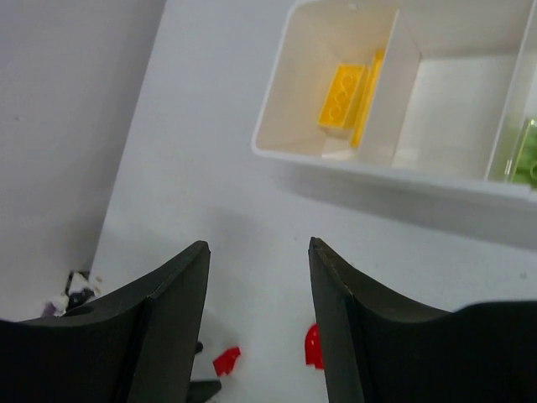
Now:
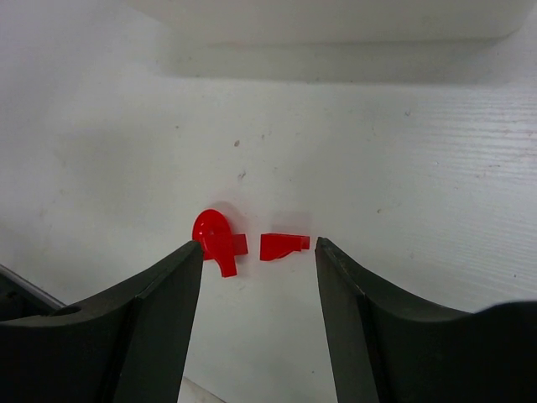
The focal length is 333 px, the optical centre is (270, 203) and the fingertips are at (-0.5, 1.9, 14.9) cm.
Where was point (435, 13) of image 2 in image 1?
out of view
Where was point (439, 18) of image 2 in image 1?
out of view
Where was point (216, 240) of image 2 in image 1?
[314, 347]
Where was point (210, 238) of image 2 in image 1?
[311, 346]
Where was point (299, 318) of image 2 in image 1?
out of view
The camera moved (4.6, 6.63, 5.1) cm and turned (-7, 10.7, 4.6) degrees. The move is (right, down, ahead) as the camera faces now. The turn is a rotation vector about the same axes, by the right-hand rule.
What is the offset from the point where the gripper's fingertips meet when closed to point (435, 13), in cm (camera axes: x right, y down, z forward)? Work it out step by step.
Same point in image 1: out of view, so can't triangulate
Depth ~ 16.7 cm
Right of the camera ~ 8.4 cm
Down from the camera ~ -9.7 cm
Offset = (right, down, depth) - fingertips = (8.4, -9.7, 16.7) - (-0.5, 1.9, 14.9) = (8.9, -11.6, 1.8) cm
Is that point where the fingertips would close? no
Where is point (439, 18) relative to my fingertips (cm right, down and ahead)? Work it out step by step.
Same point in image 1: out of view, so can't triangulate
Depth ~ 17.2 cm
Right of the camera ~ 8.9 cm
Down from the camera ~ -9.7 cm
Offset = (right, down, depth) - fingertips = (8.9, -9.7, 17.2) - (-0.5, 1.9, 14.9) = (9.4, -11.6, 2.3) cm
Is that point where the fingertips would close? no
